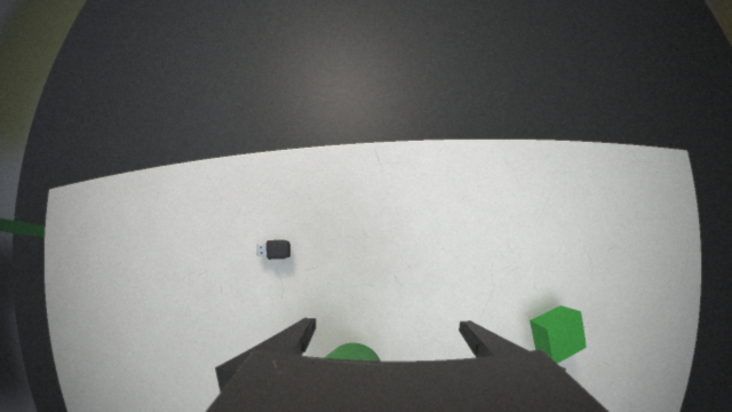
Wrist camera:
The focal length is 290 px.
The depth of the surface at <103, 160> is 148.4 cm.
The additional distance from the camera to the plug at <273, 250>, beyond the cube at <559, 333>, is 6.6 cm.
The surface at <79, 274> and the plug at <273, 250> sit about 38.6 cm from each other.
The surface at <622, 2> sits 125.3 cm from the camera.
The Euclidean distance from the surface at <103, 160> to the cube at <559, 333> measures 246.0 cm.
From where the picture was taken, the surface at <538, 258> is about 24.1 cm away.
